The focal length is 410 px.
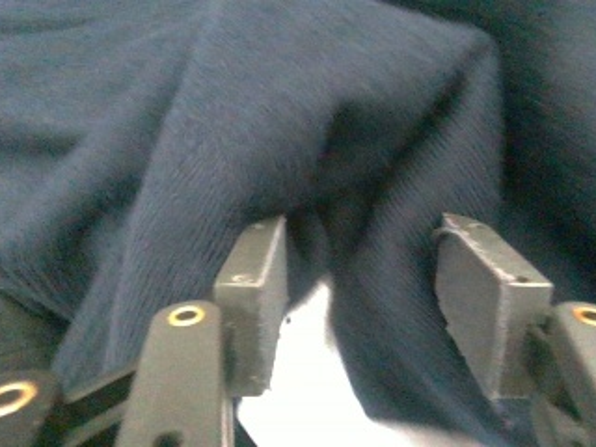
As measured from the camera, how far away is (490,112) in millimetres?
109

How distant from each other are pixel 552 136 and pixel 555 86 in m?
0.014

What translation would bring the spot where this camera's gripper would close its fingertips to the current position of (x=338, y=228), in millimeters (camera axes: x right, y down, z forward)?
(-4, -5, 14)

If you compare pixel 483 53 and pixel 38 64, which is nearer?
pixel 483 53

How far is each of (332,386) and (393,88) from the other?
0.308 feet

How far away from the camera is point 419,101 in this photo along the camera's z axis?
0.100 meters

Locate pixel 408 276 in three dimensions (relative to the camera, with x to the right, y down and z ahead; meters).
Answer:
(0.030, 0.014, 0.108)

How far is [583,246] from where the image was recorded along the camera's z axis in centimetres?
10.8

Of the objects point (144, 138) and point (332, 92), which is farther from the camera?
point (144, 138)

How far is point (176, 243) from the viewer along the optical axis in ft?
0.318

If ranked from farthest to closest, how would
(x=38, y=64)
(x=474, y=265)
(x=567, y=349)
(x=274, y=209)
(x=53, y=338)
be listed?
(x=53, y=338)
(x=38, y=64)
(x=274, y=209)
(x=474, y=265)
(x=567, y=349)

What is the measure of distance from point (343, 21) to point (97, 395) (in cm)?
9.9

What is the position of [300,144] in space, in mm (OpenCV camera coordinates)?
(1, -19, 95)

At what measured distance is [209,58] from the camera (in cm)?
10.9

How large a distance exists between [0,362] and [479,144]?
29.5cm

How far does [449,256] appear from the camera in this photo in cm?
9.3

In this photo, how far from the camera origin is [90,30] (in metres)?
0.219

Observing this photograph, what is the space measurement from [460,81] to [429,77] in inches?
0.66

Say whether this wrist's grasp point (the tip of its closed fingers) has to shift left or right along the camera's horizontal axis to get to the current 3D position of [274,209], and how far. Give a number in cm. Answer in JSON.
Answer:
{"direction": "left", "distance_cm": 2.2}

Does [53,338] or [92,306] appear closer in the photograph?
[92,306]

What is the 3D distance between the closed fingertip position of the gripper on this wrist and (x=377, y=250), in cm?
0.7

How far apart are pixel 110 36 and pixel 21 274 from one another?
0.127m

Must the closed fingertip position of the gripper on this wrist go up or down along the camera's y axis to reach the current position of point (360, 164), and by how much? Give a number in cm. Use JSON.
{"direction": "up", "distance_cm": 2.3}

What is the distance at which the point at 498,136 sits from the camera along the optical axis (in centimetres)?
11.2

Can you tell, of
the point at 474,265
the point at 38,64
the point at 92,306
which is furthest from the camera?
the point at 38,64

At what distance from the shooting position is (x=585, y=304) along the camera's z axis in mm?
67

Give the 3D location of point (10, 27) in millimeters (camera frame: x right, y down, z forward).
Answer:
(-154, -106, 227)
